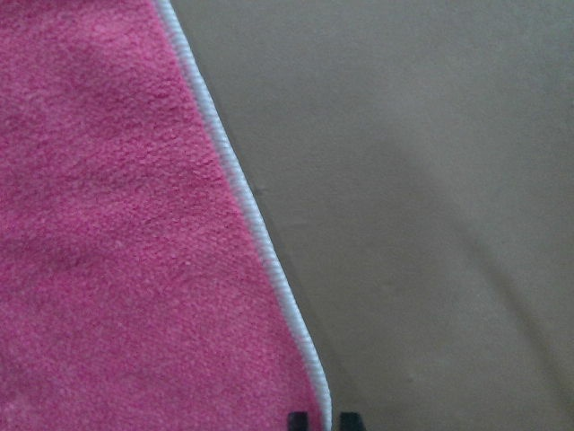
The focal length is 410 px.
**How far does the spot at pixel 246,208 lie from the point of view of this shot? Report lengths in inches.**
around 6.3in

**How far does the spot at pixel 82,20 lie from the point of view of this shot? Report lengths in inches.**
around 6.3in

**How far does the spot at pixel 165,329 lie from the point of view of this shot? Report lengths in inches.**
around 6.3in

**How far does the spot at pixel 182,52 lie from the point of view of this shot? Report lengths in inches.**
around 6.3in

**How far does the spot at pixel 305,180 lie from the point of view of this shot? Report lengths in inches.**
around 6.3in

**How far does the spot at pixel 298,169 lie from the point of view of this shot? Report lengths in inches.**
around 6.3in

